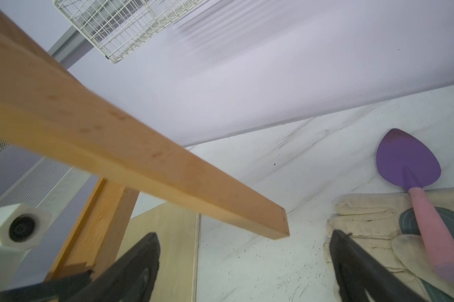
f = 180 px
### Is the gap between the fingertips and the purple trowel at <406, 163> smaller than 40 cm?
yes

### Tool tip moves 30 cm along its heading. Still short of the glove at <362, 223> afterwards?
no

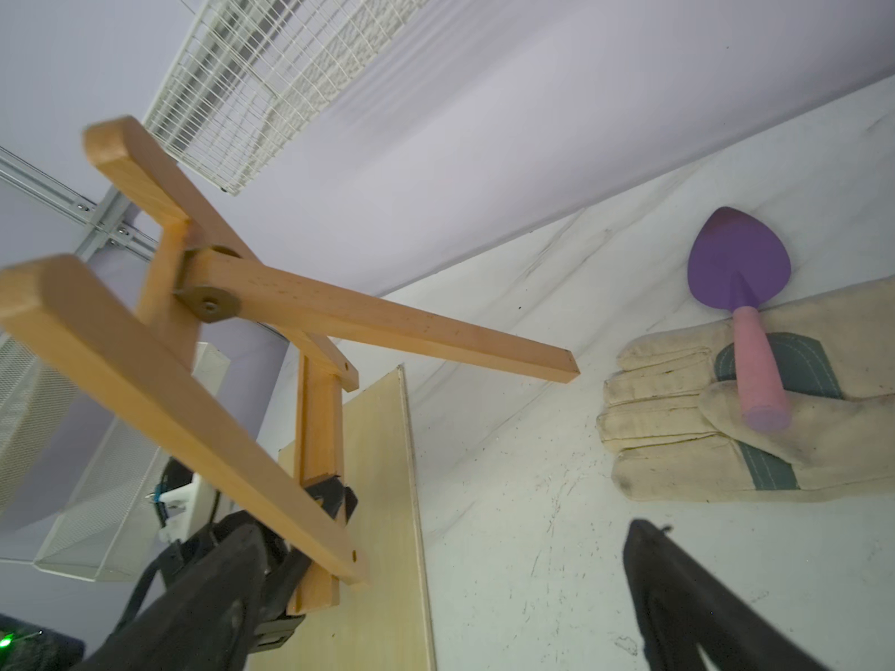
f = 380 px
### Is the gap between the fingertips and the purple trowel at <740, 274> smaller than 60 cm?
yes

